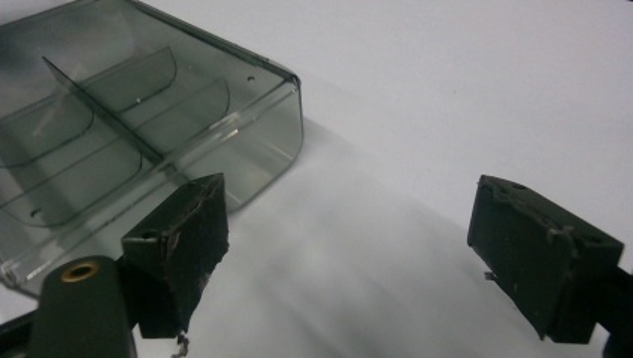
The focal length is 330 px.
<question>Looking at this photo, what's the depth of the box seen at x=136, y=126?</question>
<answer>The distance between the lens and the box seen at x=136, y=126 is 20.2cm.</answer>
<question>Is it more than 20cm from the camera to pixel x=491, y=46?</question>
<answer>yes</answer>
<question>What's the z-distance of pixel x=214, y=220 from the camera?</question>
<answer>From the viewpoint of this photo, pixel x=214, y=220 is 8.6cm away.</answer>
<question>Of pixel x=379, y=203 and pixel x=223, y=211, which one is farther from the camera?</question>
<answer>Looking at pixel x=223, y=211 and pixel x=379, y=203, the one further back is pixel x=379, y=203.</answer>
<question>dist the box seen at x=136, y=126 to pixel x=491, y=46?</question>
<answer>Between the box seen at x=136, y=126 and pixel x=491, y=46, the distance is 25.9cm.</answer>
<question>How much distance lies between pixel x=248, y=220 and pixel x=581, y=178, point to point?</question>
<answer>Pixel x=248, y=220 and pixel x=581, y=178 are 16.7cm apart.</answer>
